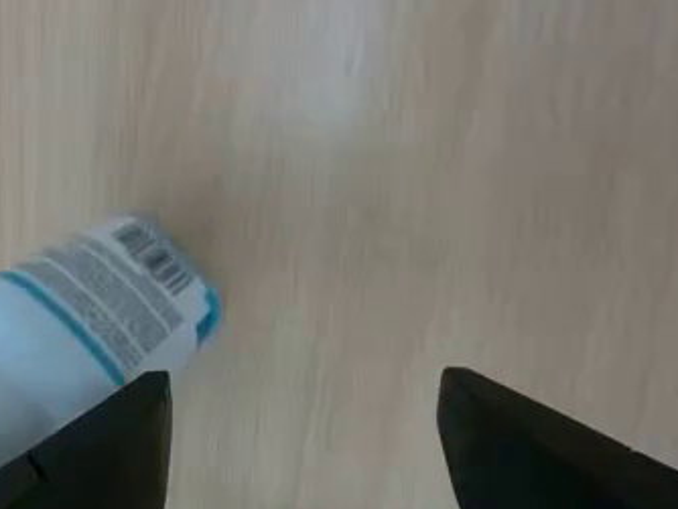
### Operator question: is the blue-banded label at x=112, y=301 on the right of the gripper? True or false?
false

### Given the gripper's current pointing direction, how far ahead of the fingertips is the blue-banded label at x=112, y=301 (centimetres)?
2.6cm

